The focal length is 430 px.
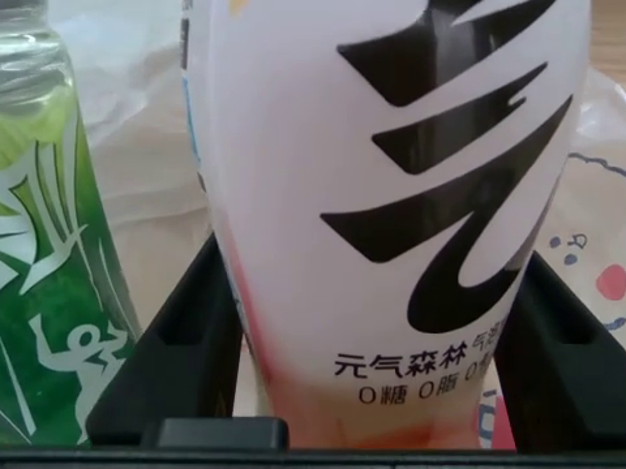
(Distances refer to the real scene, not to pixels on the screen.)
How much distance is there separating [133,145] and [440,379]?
0.207 meters

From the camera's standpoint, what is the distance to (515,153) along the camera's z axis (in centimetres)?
5.8

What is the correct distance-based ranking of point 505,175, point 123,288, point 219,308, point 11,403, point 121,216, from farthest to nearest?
point 121,216 → point 123,288 → point 11,403 → point 219,308 → point 505,175

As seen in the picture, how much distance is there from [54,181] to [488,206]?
102mm

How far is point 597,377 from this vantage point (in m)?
0.070

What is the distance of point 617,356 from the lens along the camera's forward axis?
2.92 inches

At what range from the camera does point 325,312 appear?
6.9 cm

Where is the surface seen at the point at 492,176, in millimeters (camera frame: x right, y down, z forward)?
(25, -8, 59)

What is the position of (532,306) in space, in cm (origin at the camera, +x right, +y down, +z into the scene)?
(4.6, 1.5, 8.6)

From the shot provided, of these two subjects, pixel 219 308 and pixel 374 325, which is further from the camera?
pixel 219 308

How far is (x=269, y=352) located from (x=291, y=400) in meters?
0.012

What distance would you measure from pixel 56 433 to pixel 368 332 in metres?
0.109

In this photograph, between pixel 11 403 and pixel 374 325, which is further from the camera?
pixel 11 403

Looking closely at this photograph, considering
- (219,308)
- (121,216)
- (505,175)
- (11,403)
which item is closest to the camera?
(505,175)

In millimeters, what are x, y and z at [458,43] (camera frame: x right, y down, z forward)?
(17, -23, 49)

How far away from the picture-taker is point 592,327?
80mm

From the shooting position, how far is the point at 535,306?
87 mm

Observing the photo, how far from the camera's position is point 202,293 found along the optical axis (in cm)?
9.4

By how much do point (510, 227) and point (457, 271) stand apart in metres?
0.011

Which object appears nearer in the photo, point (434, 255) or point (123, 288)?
point (434, 255)

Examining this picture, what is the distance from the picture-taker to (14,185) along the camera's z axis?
0.322 feet

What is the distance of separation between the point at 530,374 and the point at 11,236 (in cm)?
11.7

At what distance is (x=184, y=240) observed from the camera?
0.963ft
